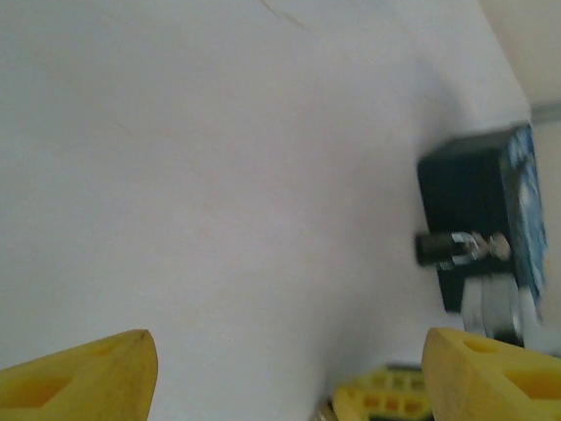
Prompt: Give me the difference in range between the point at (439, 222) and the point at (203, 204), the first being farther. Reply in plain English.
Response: Approximately 17.7 cm.

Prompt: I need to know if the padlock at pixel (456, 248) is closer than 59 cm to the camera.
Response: yes

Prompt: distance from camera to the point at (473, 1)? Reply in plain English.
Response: 52.3 cm.

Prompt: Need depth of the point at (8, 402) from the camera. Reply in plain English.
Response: Around 6.6 cm.

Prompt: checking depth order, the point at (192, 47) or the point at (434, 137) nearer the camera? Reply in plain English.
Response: Going with the point at (192, 47).

